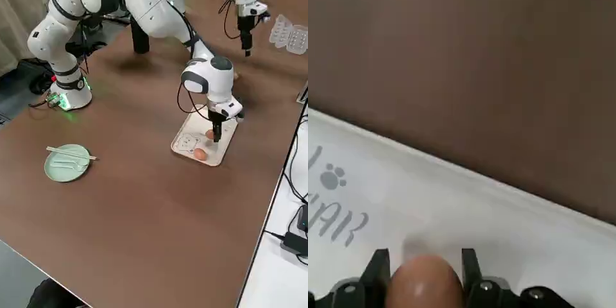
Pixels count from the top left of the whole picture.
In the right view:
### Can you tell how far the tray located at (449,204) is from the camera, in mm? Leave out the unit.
171

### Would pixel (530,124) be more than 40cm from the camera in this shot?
no

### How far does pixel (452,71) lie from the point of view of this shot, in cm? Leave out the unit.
17.6

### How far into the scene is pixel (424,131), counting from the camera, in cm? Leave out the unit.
17.4

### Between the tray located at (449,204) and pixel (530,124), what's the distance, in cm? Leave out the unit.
7.2

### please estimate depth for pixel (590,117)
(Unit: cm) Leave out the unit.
18.4

